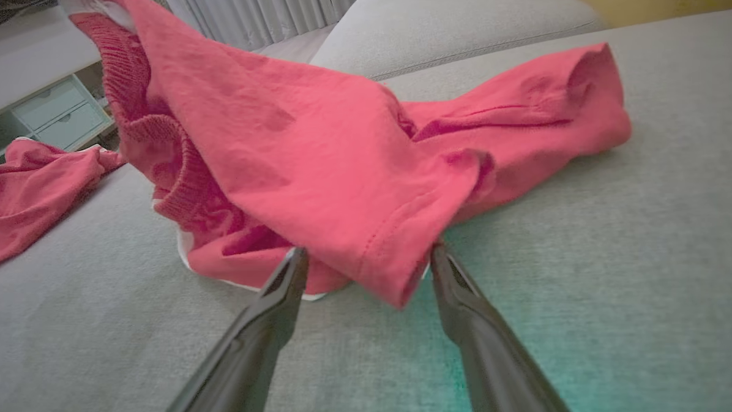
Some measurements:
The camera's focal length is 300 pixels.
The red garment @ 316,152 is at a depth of 16.2 centimetres.
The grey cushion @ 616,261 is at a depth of 11.4 centimetres.
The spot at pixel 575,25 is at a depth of 47.3 centimetres.
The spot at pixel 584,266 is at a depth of 11.6 centimetres.
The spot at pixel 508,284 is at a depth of 12.0 centimetres.
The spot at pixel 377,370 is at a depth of 11.1 centimetres.
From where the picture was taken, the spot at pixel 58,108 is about 173.3 centimetres away.
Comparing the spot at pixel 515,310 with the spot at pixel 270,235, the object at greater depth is the spot at pixel 270,235.
